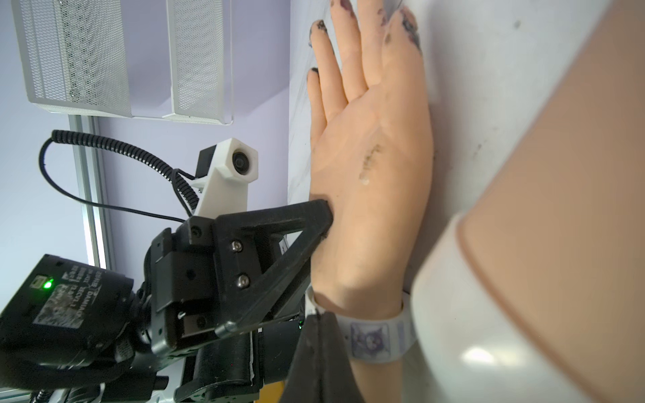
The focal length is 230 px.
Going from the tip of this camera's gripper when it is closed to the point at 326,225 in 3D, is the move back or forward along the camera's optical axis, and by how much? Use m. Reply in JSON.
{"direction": "forward", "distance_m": 0.031}

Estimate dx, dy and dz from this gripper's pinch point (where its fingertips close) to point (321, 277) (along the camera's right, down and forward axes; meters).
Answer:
(0.001, -0.013, 0.018)

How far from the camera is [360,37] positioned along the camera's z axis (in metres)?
0.131

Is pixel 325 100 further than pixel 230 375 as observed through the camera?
No

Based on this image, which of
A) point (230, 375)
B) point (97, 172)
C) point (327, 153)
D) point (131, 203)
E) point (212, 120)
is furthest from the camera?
point (131, 203)

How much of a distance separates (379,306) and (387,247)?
2.6 centimetres

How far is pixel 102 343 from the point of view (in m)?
0.150

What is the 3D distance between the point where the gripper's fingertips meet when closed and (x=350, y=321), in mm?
13

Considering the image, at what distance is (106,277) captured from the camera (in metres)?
0.159

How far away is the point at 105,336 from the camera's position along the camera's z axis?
150 mm

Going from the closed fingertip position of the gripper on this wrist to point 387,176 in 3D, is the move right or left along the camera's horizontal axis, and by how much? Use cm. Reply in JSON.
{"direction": "right", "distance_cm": 2.3}

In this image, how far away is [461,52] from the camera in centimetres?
8.2

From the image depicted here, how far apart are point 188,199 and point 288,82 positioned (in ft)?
1.402

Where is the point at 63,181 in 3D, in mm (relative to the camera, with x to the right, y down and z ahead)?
(-499, -29, 441)

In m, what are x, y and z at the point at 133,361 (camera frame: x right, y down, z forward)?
(-0.140, 0.116, 0.170)

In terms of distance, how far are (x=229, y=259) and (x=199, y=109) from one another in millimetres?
318

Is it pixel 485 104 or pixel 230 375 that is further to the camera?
pixel 230 375

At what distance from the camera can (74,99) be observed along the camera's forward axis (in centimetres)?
40.2

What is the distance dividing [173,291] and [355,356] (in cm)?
9.8

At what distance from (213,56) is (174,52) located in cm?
6.1

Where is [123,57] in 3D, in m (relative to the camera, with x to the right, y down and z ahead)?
(-0.358, -0.239, 0.413)

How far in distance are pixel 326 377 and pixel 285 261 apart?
70 millimetres

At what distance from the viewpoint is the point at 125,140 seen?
0.467m

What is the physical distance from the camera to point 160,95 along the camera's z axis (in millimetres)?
464

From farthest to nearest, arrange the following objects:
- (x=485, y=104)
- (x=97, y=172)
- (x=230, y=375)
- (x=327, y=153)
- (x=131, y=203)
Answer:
(x=131, y=203)
(x=97, y=172)
(x=230, y=375)
(x=327, y=153)
(x=485, y=104)

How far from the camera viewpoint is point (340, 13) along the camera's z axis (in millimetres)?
135

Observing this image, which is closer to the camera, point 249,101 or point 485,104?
point 485,104
